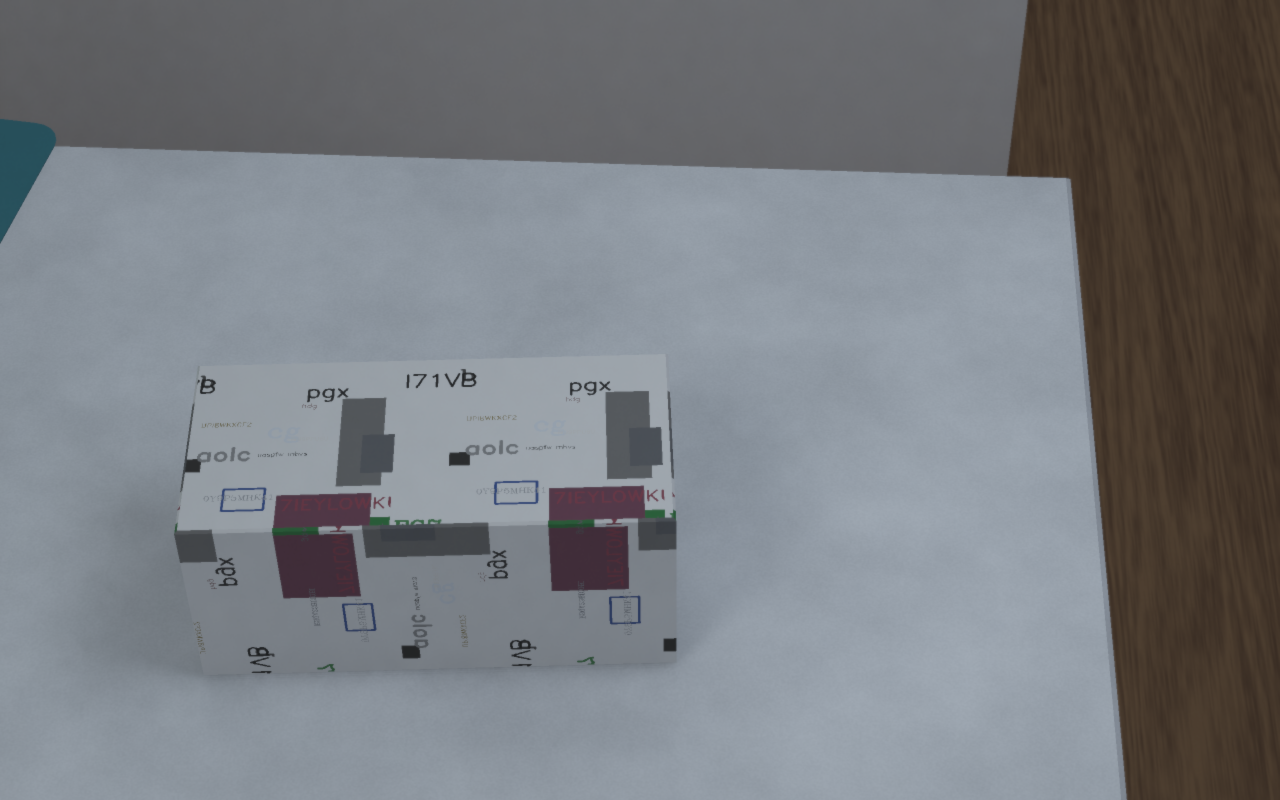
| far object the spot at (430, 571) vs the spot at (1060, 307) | the spot at (1060, 307) |
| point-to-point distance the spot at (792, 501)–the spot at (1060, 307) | 133mm |
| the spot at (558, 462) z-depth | 735mm |
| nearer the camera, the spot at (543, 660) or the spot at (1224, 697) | the spot at (543, 660) |
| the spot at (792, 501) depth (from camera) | 812mm |
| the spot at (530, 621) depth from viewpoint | 749mm |
